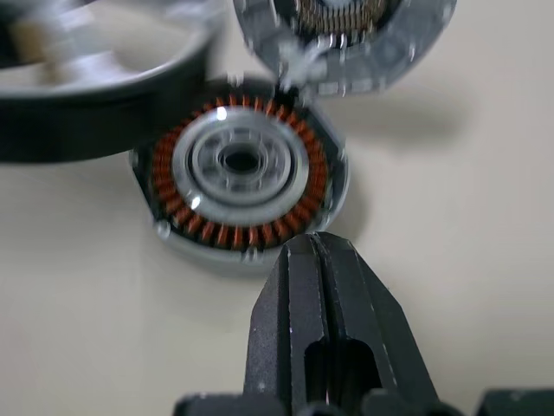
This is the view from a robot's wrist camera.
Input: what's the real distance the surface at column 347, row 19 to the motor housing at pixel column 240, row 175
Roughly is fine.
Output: 0.08 metres.
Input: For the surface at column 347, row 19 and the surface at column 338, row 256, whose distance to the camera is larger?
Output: The surface at column 347, row 19.
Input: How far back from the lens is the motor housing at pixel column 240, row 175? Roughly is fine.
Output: 0.15 metres.
